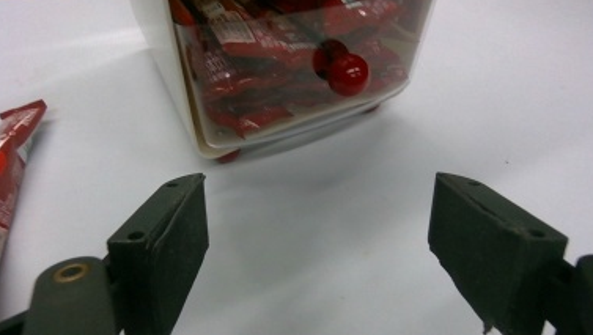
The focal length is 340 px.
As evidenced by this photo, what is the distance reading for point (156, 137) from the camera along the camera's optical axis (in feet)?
0.634

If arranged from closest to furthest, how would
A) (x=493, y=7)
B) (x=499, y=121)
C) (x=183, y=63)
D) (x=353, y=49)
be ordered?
(x=183, y=63), (x=353, y=49), (x=499, y=121), (x=493, y=7)

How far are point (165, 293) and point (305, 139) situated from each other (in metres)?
0.136

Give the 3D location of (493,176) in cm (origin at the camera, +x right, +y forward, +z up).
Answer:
(10.3, 18.0, -0.5)

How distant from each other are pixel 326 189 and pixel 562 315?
114mm

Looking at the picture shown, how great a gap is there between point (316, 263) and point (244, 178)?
5.8 centimetres

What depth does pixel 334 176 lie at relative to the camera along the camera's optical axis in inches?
6.95

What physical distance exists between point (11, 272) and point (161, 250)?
11.6 centimetres

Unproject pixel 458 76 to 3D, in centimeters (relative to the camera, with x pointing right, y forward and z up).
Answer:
(11.5, 24.4, 6.5)

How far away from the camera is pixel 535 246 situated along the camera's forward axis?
0.065 meters

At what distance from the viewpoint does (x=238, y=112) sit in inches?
5.77

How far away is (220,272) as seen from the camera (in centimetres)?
13.9

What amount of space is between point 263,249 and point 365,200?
0.181 feet

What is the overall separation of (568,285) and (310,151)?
0.445 ft

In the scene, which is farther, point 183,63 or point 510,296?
point 183,63

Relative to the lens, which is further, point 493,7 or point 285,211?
point 493,7

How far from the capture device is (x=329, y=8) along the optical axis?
136 millimetres

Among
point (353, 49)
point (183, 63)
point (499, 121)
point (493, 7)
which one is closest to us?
point (183, 63)

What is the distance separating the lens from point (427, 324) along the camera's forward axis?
12.8cm

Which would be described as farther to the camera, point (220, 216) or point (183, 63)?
point (220, 216)

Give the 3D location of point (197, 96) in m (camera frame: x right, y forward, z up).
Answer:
(-0.039, 0.134, 0.028)

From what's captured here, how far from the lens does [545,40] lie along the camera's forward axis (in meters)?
0.285

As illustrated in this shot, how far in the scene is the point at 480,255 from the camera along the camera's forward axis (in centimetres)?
7.7
